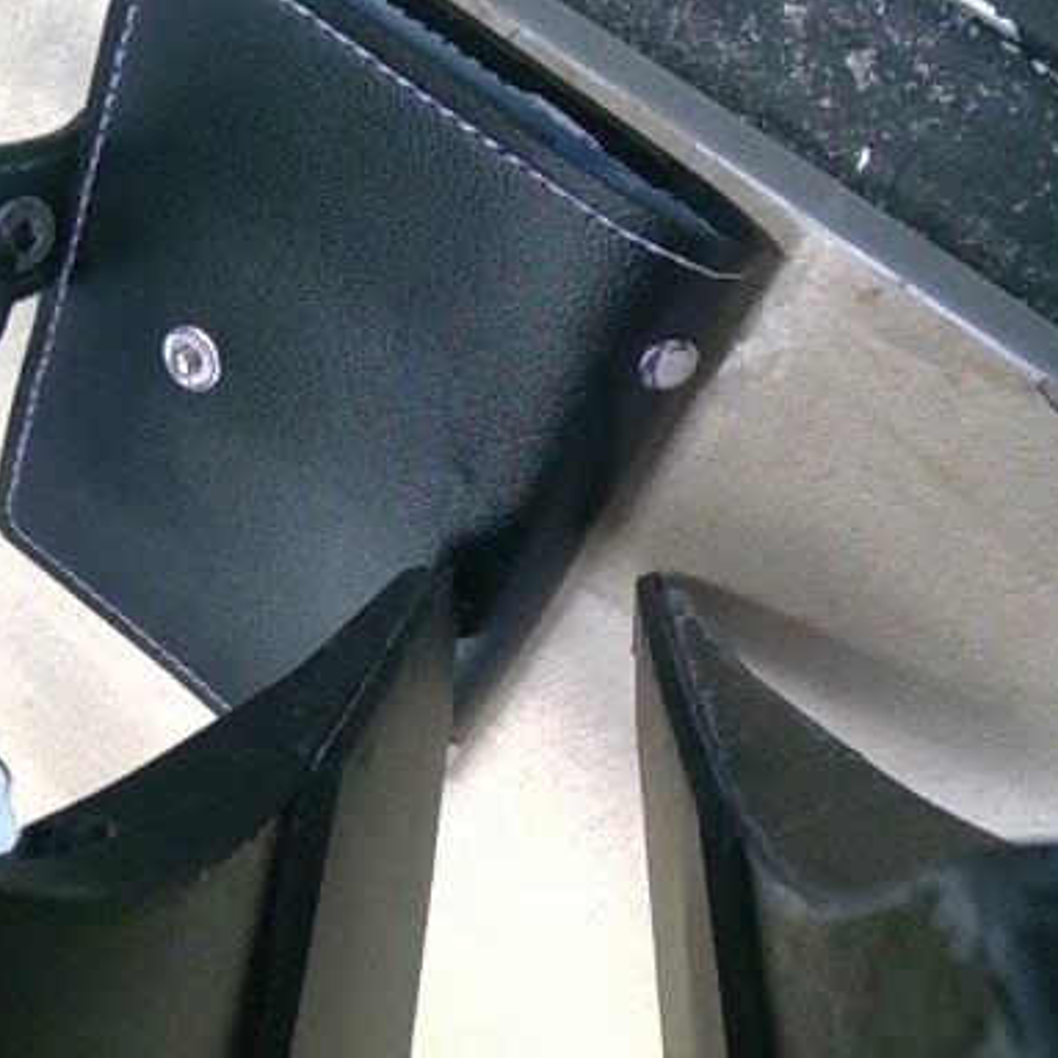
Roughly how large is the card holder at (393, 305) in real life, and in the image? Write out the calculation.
Physical span: about 7.9 cm
Opposite edges: (79, 180), (585, 532)
Span in the image = sqrt((585 - 79)^2 + (532 - 180)^2) = 616 px
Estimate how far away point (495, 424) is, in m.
0.14
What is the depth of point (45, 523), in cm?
17.7
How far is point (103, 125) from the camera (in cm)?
14.8
